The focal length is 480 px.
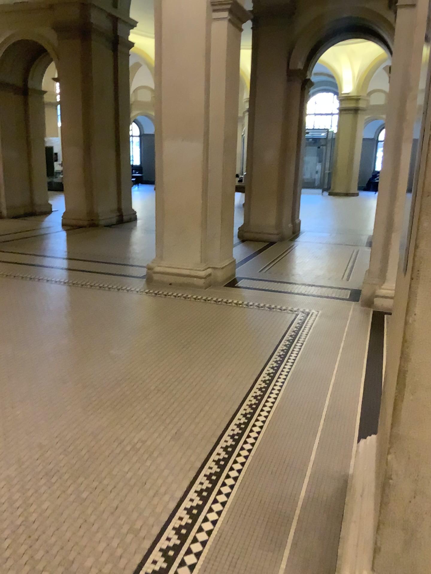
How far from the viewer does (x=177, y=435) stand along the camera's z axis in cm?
265

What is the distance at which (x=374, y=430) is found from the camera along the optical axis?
259 cm

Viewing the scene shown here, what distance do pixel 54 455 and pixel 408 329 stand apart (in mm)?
1840

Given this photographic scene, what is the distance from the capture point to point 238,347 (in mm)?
3936

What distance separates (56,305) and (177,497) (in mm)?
3132

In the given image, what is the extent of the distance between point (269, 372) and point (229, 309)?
4.88ft

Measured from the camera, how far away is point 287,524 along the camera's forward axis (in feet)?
6.62

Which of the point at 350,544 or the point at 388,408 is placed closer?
the point at 388,408

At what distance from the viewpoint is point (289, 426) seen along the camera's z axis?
2.78m

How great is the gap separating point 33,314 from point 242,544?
3.31m

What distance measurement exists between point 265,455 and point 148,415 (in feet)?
2.49

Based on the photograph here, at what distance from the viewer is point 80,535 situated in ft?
6.29

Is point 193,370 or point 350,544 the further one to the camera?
point 193,370

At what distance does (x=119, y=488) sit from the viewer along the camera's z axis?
7.19 feet

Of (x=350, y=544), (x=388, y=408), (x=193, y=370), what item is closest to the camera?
(x=388, y=408)

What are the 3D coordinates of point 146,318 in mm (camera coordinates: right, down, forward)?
(-658, 362, 4578)

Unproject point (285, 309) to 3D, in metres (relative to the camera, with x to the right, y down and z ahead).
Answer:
(0.72, 0.29, 4.89)

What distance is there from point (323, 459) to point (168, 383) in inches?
47.9

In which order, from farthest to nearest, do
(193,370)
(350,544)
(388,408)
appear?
(193,370), (350,544), (388,408)

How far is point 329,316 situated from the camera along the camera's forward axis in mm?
4691

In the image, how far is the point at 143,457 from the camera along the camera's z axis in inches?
95.9

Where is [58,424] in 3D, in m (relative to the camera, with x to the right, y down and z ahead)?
(-0.89, 0.81, 2.71)
